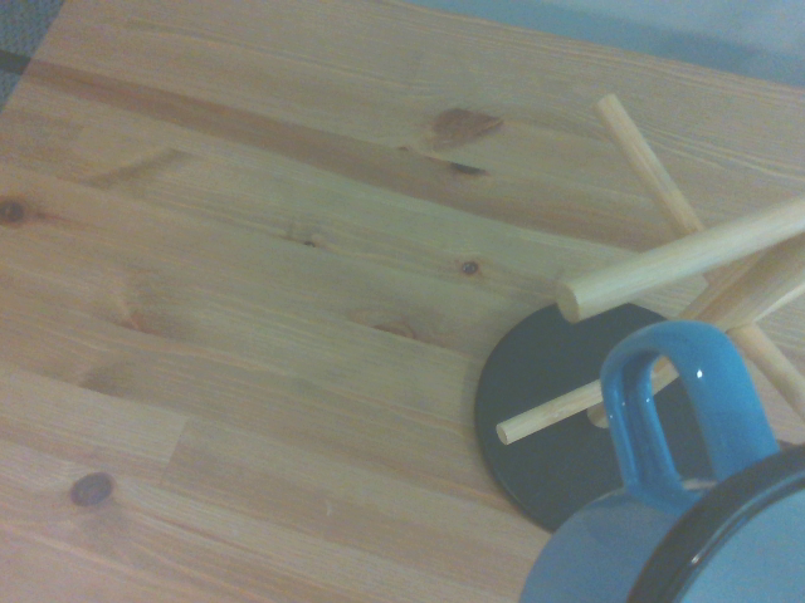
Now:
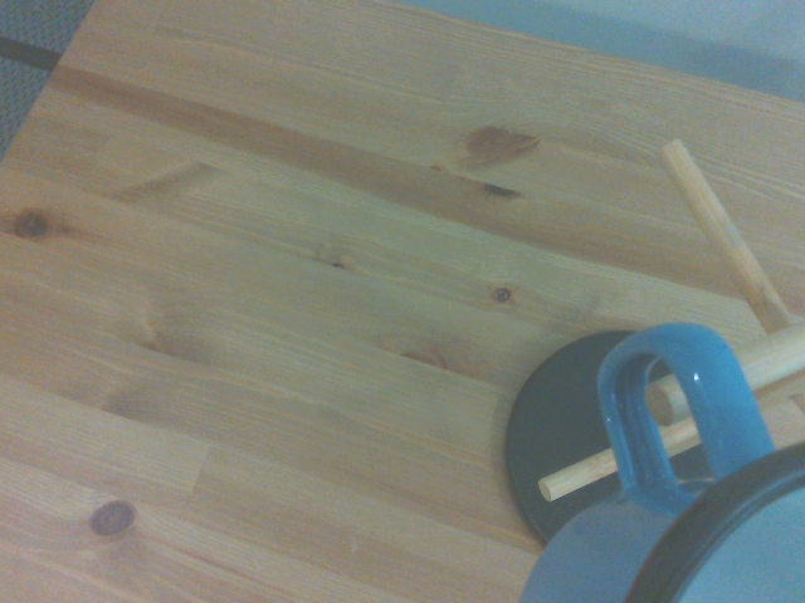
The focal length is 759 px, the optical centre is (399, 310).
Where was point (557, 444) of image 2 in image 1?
[524, 406]
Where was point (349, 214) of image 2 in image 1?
[319, 194]
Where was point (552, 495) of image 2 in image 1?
[509, 439]
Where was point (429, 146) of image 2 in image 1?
[396, 127]
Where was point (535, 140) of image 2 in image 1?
[499, 120]
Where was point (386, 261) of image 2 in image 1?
[357, 238]
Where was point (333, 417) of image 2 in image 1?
[307, 388]
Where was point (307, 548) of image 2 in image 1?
[283, 513]
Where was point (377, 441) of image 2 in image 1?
[350, 410]
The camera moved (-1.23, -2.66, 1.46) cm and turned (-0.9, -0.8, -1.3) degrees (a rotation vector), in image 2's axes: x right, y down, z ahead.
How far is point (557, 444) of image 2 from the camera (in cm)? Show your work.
Same point in image 1: (524, 406)
Lens distortion: small
Corrected for the turn = (524, 406) rotated by (0.9, 0.8, 1.3) degrees = (533, 397)
Disparity in y = 397 - 444 = -47 px
Pixels from centre = 397 - 310 = 87 px
Depth = (focal length * move down - pixels from centre * move ahead) / disparity = (759 * (-2.66) - 87 * 1.46) / (-47) = (-2018.94 - 127.02) / (-47) = -2145.96 / (-47) = 45.7 cm
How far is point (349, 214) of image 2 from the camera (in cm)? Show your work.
Same point in image 1: (319, 194)
Lens distortion: small
Corrected for the turn = (319, 194) rotated by (0.9, 0.8, 1.3) degrees = (332, 180)
Disparity in y = 180 - 214 = -34 px
Pixels from centre = 180 - 310 = -130 px
Depth = (focal length * move down - pixels from centre * move ahead) / disparity = (759 * (-2.66) - (-130) * 1.46) / (-34) = (-2018.94 - (-189.8)) / (-34) = -1829.14 / (-34) = 53.8 cm
